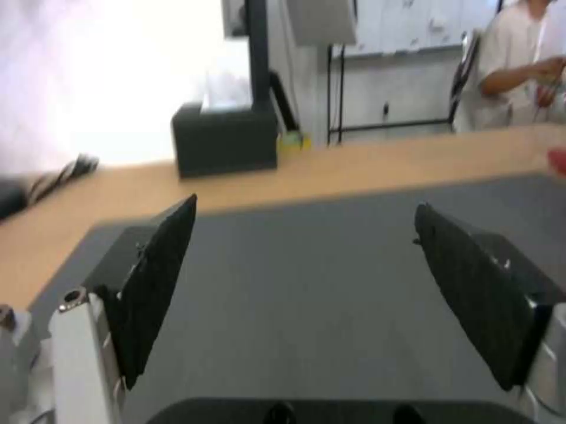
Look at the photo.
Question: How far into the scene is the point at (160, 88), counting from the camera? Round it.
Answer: Depth: 25in.

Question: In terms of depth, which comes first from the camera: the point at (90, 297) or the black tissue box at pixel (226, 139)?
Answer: Going with the point at (90, 297).

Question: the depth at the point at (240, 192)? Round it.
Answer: It's roughly 20in from the lens.

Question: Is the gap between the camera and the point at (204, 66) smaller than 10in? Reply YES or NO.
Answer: NO

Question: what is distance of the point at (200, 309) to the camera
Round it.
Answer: Roughly 12in.

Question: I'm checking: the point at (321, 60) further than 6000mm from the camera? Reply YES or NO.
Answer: NO

